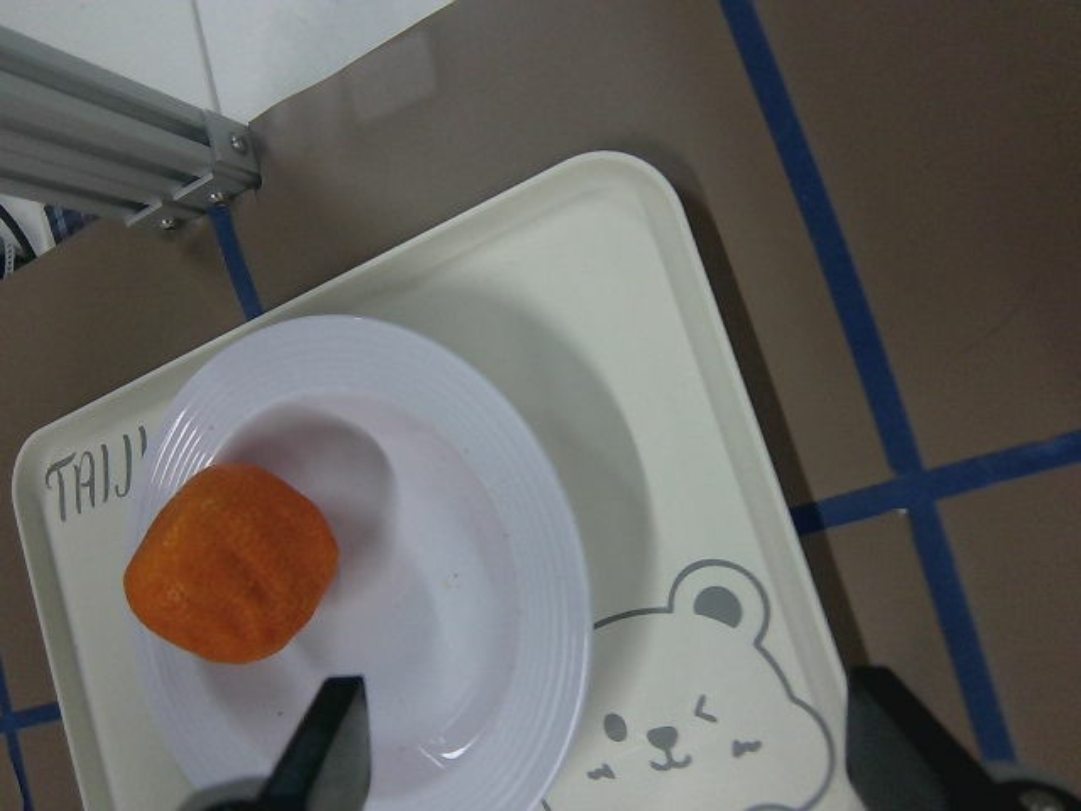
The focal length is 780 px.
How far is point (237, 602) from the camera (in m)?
0.28
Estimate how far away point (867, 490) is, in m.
0.27
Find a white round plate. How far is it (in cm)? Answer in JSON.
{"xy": [456, 604], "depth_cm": 32.4}
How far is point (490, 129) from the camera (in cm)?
31.6
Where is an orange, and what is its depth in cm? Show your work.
Pixel: (233, 565)
Opposite edges: (157, 515), (310, 618)
Apparent size = √((310 - 157)² + (618 - 515)²) = 184 px
True size ≈ 6.8 cm
Depth = focal length × true size / apparent size = 780 × 6.8 / 184 = 28.8 cm
